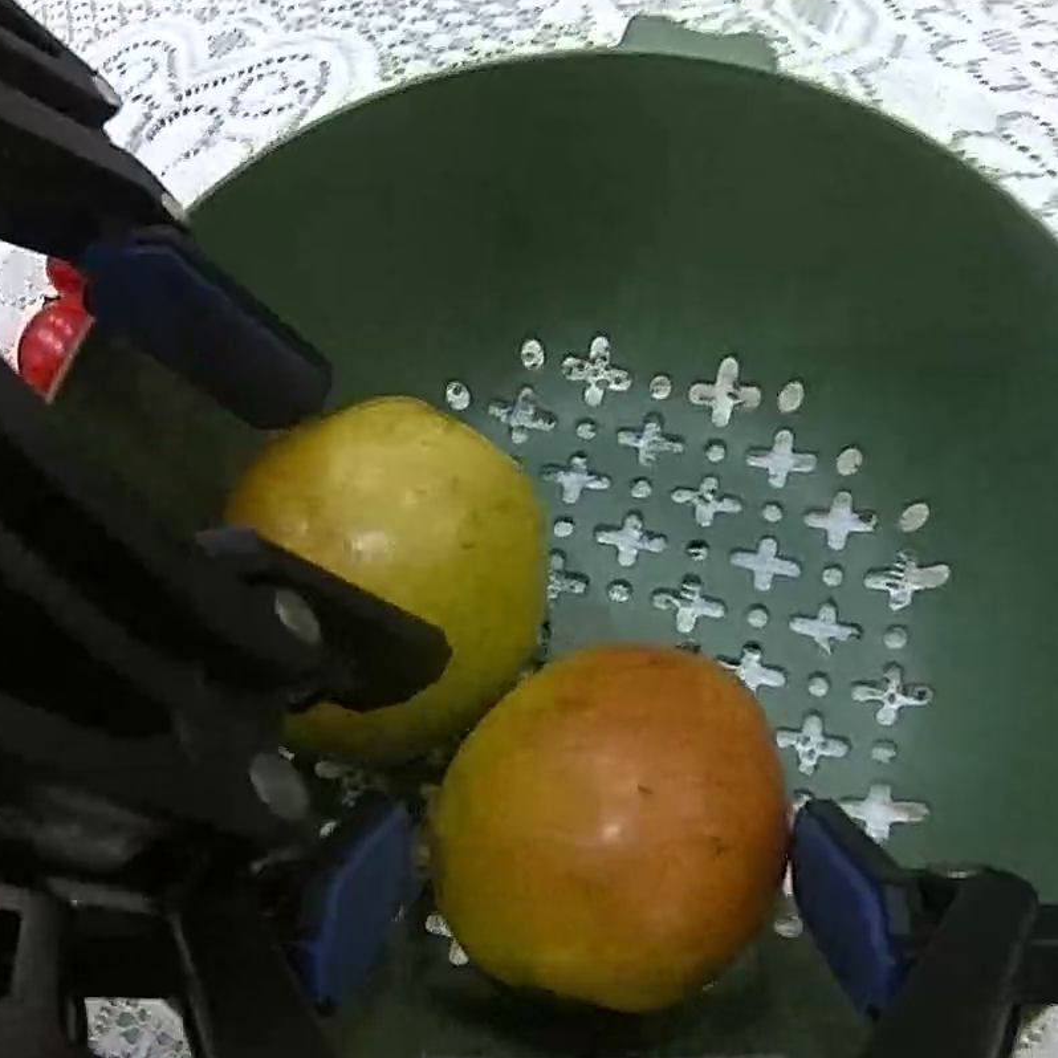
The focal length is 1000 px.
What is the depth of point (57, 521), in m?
0.079
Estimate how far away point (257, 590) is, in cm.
10.4
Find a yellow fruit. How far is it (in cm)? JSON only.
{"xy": [606, 825], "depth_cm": 12.6}
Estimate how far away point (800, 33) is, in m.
0.305
